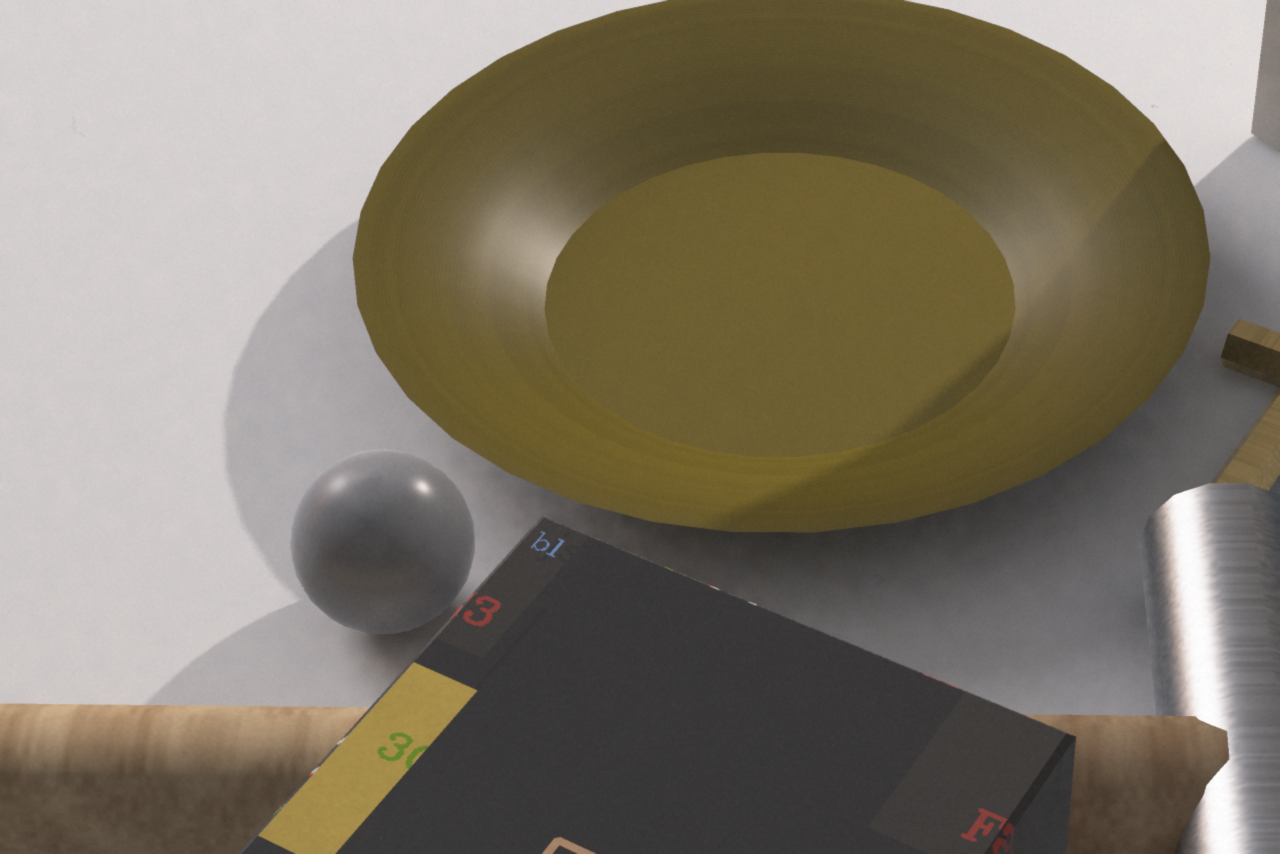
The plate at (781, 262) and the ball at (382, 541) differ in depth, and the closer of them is the ball.
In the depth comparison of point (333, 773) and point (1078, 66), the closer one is point (333, 773).
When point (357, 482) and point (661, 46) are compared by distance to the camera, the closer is point (357, 482).
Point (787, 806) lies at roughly 319mm from the camera.
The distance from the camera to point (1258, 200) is 599mm.
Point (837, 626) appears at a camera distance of 521mm.
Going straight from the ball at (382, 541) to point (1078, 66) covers 182mm.
